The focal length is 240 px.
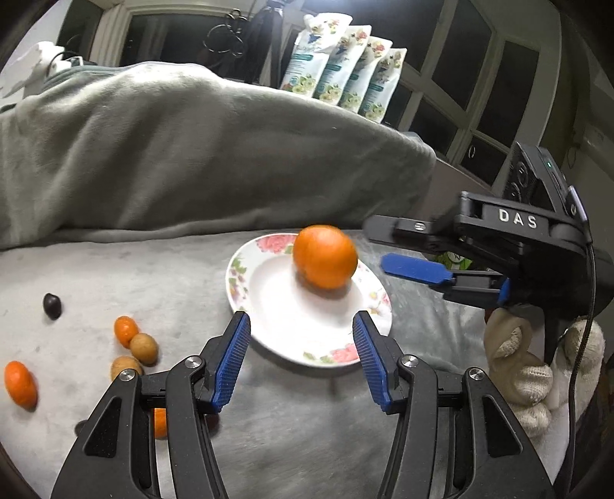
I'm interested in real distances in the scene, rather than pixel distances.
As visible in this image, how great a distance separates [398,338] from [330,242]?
0.139 m

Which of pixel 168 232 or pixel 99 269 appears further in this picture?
pixel 168 232

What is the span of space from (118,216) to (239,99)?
0.681 ft

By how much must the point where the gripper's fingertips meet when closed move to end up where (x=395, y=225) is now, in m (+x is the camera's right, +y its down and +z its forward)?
(0.055, -0.053, 0.000)

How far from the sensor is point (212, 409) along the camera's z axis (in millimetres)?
61

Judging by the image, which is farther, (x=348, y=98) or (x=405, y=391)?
(x=348, y=98)

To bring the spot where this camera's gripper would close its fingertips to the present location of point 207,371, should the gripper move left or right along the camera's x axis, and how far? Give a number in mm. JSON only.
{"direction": "left", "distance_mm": 33}

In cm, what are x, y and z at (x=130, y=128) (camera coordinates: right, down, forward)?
(-17.8, -13.2, 17.0)

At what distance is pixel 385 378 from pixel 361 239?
347mm

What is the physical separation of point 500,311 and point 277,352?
164 mm

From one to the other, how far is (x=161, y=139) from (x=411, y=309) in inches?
14.84

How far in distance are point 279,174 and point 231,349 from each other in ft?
0.835

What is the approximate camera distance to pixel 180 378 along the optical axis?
64 mm

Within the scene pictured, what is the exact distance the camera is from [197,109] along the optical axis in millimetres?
196

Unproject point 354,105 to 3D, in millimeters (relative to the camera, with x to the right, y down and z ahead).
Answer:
(116, -334, 442)

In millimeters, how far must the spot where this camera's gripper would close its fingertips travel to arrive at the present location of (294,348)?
77

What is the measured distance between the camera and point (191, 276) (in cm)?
23.5

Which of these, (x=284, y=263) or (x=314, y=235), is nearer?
(x=314, y=235)

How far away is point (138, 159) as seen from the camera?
8.00 inches

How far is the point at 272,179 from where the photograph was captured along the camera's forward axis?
0.979ft

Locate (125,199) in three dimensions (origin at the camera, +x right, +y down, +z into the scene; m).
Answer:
(-0.218, -0.068, 0.225)

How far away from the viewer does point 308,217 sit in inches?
14.55

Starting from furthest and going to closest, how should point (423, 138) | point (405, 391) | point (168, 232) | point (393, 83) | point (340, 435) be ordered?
point (423, 138), point (393, 83), point (168, 232), point (340, 435), point (405, 391)

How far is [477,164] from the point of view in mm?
1427

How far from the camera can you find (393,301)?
0.990ft

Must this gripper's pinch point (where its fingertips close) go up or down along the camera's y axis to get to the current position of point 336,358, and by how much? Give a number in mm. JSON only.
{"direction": "down", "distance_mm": 53}

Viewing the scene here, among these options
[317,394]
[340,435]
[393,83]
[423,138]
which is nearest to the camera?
[340,435]
